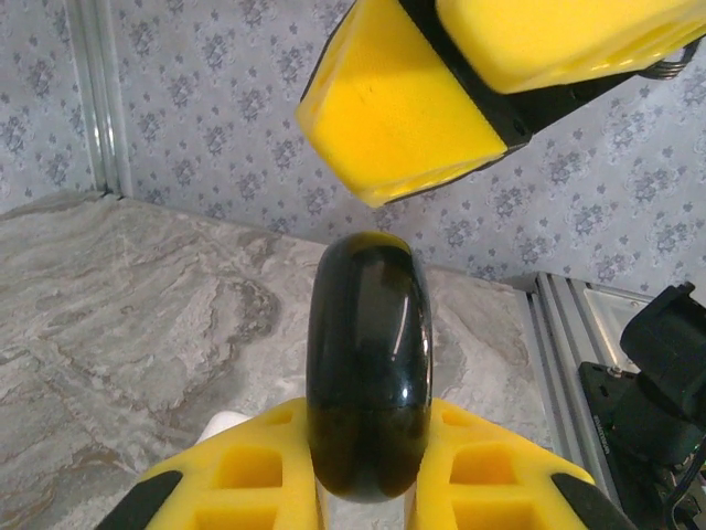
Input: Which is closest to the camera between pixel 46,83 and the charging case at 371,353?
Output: The charging case at 371,353 sits closer.
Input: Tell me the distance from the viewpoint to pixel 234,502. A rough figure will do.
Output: I'd say 0.06 m.
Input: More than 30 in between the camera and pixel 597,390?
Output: no
